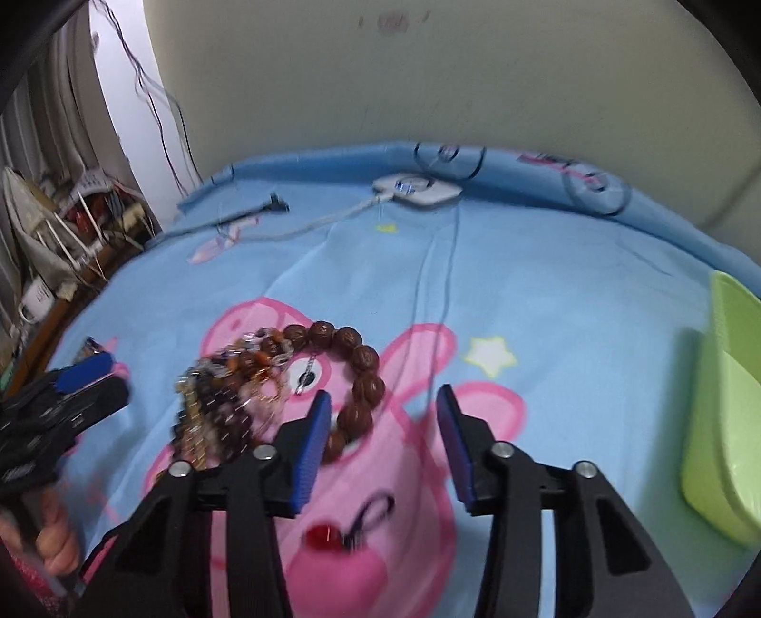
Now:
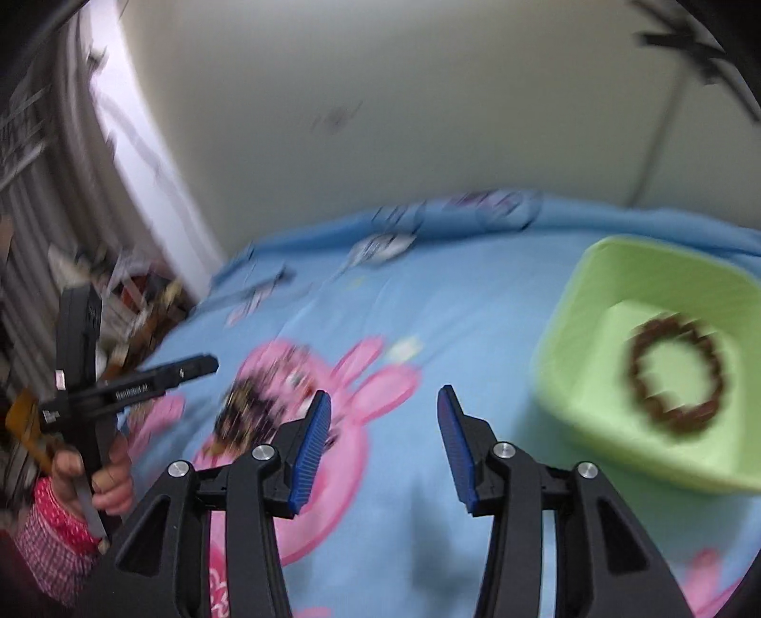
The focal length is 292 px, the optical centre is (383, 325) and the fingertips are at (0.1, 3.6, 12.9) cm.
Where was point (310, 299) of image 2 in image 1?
[317, 243]
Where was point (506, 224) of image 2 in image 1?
[594, 203]
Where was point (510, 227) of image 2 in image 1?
[596, 209]
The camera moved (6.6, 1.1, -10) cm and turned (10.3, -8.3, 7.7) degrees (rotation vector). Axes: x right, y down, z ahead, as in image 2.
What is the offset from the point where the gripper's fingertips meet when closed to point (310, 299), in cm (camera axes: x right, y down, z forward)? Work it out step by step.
Same point in image 1: (317, 243)
Lens distortion: small
Corrected for the turn = (317, 243) rotated by (-10.3, 8.3, -7.7) degrees = (355, 305)
Disparity in x = 355 - 310 = 45 px
Pixels from centre = 355 - 383 = -28 px
Depth = (focal length * move right - pixels from centre * move ahead) / disparity = (292 * 6.6 - (-28) * (-10)) / 45 = (1927.2 - 280) / 45 = 1647.2 / 45 = 36.6 cm
Right of the camera = (x - centre x) * depth / focal length = (310 - 383) * 36.6 / 292 = -9.2 cm
Down from the camera = (y - centre y) * depth / focal length = (299 - 325) * 36.6 / 292 = -3.3 cm
Offset = (right, down, depth) - fingertips = (-9.2, -3.3, 36.6) - (0.1, 3.6, 12.9) = (-9.3, -6.9, 23.7) cm
Between the fingers? no
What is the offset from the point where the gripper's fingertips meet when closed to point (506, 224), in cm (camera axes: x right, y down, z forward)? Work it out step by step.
Same point in image 1: (594, 203)
Lens distortion: too large to triangulate
Estimated depth ≈ 29.8 cm
Right of the camera ≈ 14.1 cm
Down from the camera ≈ -11.5 cm
Offset = (right, down, depth) - fingertips = (14.1, -11.5, 29.8) - (0.1, 3.6, 12.9) = (14.0, -15.1, 16.9) cm
Between the fingers? no
